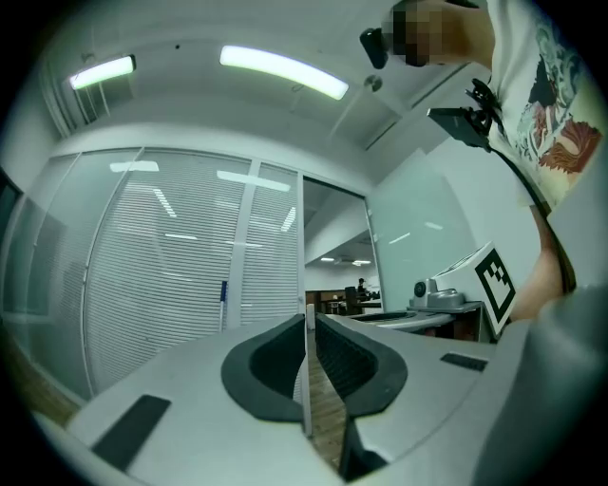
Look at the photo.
Camera-to-point at (264, 213) range, in cm?
=> Approximately 113.3 centimetres.
Which is closer to the camera if you compare the point at (430, 243) and the point at (413, 149)?
=> The point at (430, 243).
Seen from the camera, which is farther off, the handle at (224, 289) or the point at (418, 159)?
=> The point at (418, 159).
How far would I have to move to get from the handle at (224, 289) to the point at (398, 164) in a straight line, in cm?
=> Approximately 253.8 centimetres.
Could you work out the distance between the point at (430, 243) and the point at (413, 149), in cm?
=> Approximately 146.0 centimetres.
